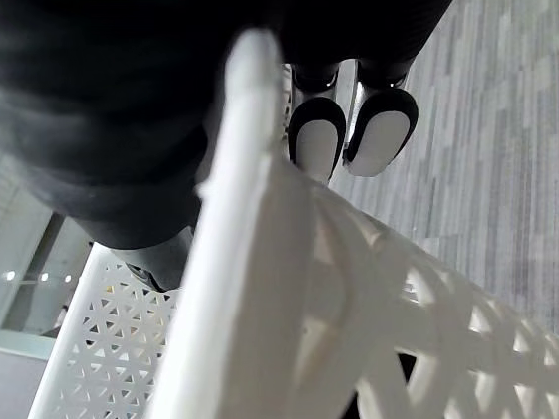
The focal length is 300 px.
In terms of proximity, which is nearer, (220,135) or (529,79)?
(220,135)

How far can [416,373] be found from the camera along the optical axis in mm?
59

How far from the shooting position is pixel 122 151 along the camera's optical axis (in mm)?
49

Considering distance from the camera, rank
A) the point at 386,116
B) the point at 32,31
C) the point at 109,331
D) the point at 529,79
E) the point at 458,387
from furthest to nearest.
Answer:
the point at 529,79 > the point at 109,331 > the point at 386,116 > the point at 458,387 > the point at 32,31

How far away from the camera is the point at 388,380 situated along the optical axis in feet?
0.178

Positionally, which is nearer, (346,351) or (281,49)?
(346,351)

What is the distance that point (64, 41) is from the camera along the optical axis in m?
0.040

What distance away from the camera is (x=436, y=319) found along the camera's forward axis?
0.060 metres

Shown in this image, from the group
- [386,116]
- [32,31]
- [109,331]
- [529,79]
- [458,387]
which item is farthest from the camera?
[529,79]

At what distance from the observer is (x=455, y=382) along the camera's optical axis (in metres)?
0.061

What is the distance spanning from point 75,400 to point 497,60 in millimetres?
1252

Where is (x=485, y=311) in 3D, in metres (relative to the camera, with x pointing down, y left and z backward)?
(0.027, -0.055, -0.080)

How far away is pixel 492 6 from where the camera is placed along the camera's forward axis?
1.060 metres

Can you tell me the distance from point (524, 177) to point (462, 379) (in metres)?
0.880

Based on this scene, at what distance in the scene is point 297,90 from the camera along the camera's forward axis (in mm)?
116

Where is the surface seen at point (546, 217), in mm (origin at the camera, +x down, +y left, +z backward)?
(18, -582, -662)

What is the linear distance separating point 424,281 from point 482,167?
972 mm

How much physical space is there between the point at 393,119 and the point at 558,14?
109.1cm

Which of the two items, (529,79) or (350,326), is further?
(529,79)

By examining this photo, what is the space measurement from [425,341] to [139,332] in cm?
17.0

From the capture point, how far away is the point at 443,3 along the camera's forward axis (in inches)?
2.96

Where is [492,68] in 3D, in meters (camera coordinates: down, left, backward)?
(-0.439, -0.661, -0.963)

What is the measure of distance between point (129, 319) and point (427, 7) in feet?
0.642
